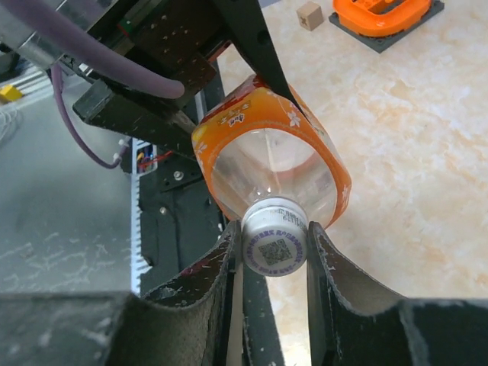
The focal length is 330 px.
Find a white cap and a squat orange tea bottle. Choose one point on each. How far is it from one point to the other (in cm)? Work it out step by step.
White cap: at (274, 219), depth: about 13.6 cm
Squat orange tea bottle: at (277, 178), depth: about 16.8 cm
Difference in the image plane: about 1.7 cm
Depth difference = 16.8 - 13.6 = 3.2 cm
Distance = sqrt(difference in the image plane^2 + depth difference^2) = sqrt(1.7^2 + 3.2^2) = 3.6 cm
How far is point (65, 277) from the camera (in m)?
0.43
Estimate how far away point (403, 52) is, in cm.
48.1
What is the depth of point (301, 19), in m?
0.56
